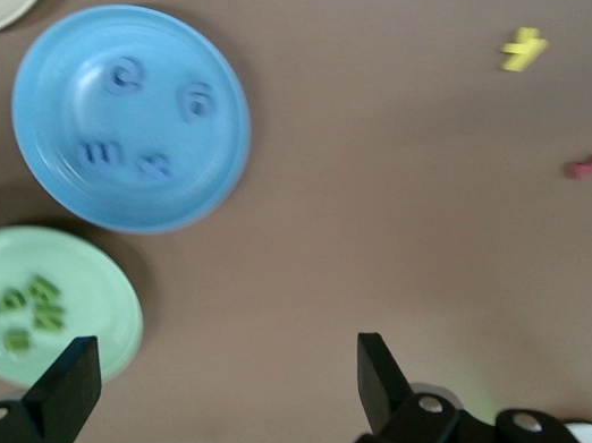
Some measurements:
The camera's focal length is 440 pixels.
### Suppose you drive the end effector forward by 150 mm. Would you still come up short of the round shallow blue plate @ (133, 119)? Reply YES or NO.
YES

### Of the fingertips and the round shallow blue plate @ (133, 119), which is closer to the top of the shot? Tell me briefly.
The round shallow blue plate @ (133, 119) is nearer the top of the shot than the fingertips.

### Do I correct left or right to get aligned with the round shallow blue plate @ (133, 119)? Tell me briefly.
I'm going with left.

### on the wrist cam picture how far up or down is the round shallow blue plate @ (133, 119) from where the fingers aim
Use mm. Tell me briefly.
I'd say 90 mm up.

